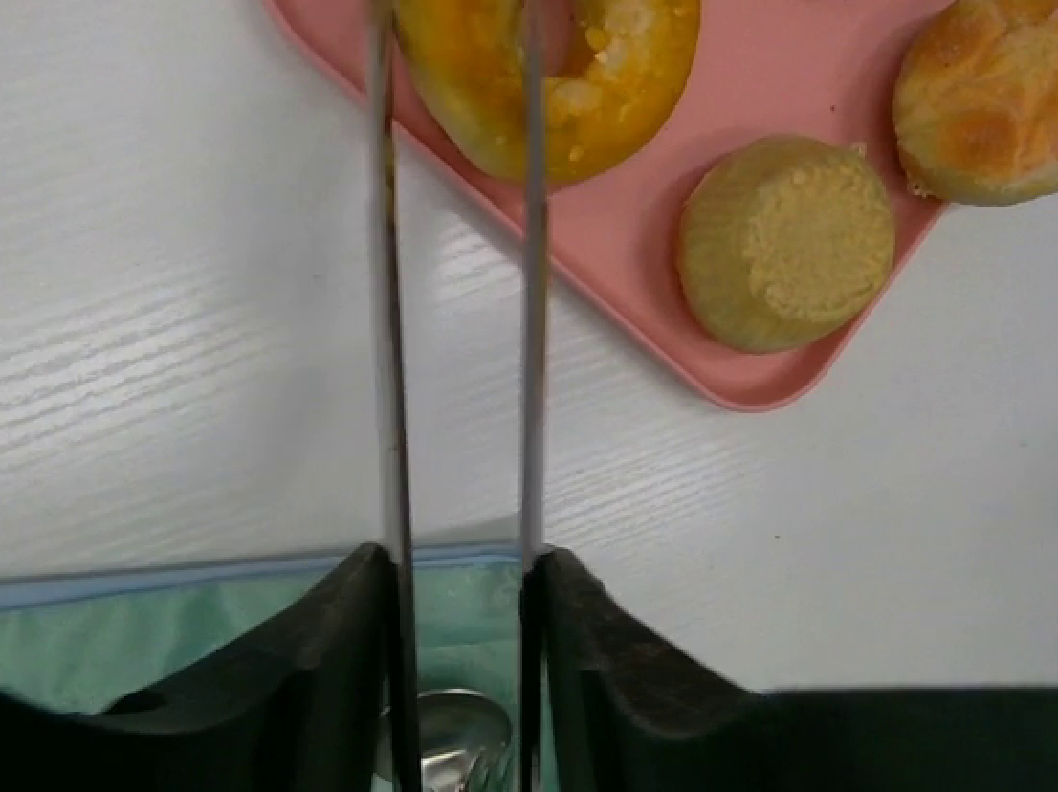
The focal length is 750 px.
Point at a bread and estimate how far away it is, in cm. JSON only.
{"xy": [787, 230], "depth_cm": 21.1}
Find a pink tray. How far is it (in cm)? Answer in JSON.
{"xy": [783, 66], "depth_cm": 24.0}
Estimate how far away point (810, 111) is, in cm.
24.5
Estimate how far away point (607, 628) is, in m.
0.097
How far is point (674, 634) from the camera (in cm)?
27.4
